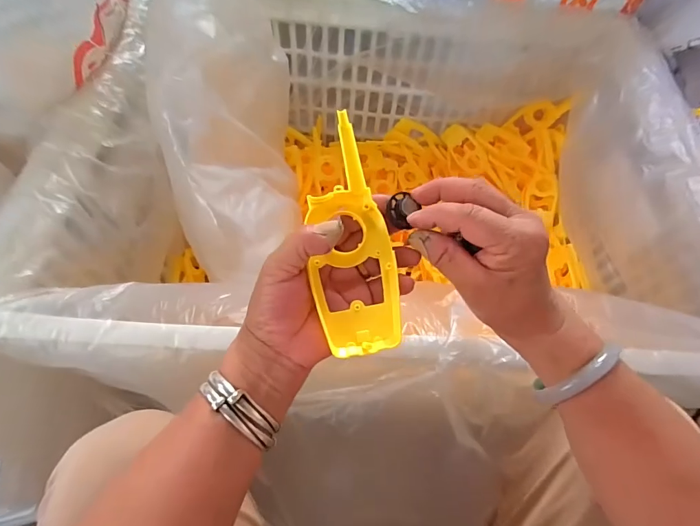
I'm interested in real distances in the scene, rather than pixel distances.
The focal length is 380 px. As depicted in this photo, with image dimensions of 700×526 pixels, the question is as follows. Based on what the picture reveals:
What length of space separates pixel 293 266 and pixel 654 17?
2.793 ft

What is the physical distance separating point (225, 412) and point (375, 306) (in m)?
0.117

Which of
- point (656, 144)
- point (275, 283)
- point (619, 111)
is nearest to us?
point (275, 283)

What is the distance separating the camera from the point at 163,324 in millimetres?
340

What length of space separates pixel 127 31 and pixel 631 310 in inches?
28.47

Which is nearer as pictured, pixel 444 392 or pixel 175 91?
pixel 444 392

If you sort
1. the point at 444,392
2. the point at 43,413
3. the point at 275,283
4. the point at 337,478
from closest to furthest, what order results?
the point at 275,283 < the point at 444,392 < the point at 337,478 < the point at 43,413

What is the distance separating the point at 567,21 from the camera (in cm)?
66.8

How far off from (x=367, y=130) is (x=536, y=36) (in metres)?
0.359

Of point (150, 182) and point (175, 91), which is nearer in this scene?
point (175, 91)

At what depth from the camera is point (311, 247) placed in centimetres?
23.5

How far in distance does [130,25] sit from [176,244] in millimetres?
345

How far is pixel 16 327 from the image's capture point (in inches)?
12.96

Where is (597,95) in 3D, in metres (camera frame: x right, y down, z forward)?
(0.408, -0.275, 0.628)

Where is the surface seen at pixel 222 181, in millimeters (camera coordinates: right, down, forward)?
(-161, -103, 481)

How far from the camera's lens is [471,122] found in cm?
85.0

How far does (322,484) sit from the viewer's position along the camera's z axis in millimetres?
372

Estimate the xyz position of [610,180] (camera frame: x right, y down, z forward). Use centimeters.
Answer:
(41.5, -13.2, 61.0)

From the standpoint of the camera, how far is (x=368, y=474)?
36.1 centimetres

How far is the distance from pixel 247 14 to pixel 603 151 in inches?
22.78

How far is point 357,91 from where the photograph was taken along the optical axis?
78.5 centimetres

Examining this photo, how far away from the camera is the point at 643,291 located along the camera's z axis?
54.3cm
